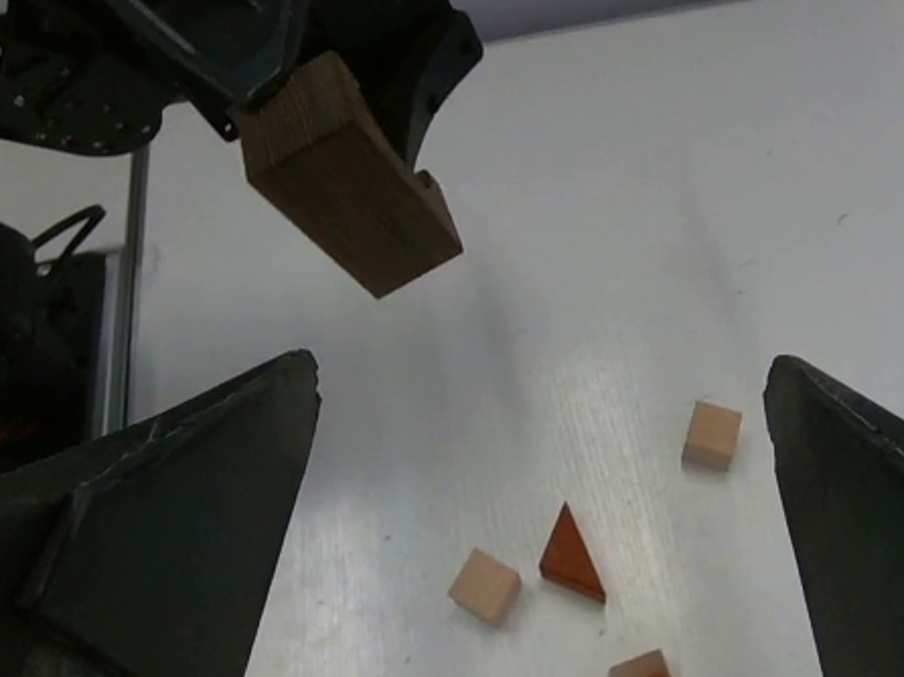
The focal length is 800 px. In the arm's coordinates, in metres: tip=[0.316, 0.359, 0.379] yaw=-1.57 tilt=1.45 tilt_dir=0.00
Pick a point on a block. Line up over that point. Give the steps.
Block: at (485, 590)
Where the gripper would land: (576, 651)
Offset right in the picture: about -0.052 m
Offset up in the picture: about 0.027 m
Picture right, in the arm's axes = (cos(yaw), sin(yaw)) = (cos(-1.57), sin(-1.57)) = (0.001, -1.000)
Picture up, in the arm's axes = (-sin(yaw), cos(yaw)) = (1.000, 0.001)
Move = offset right * picture right + offset up * picture up = -0.052 * (0.001, -1.000) + 0.027 * (1.000, 0.001) = (0.027, 0.052) m
Goal = tip + move = (0.316, 0.359) + (0.027, 0.052) = (0.343, 0.411) m
Length of the move = sqrt(0.027^2 + 0.052^2) = 0.059 m
Already lined up (within 0.02 m)? 0.059 >= 0.02, so no
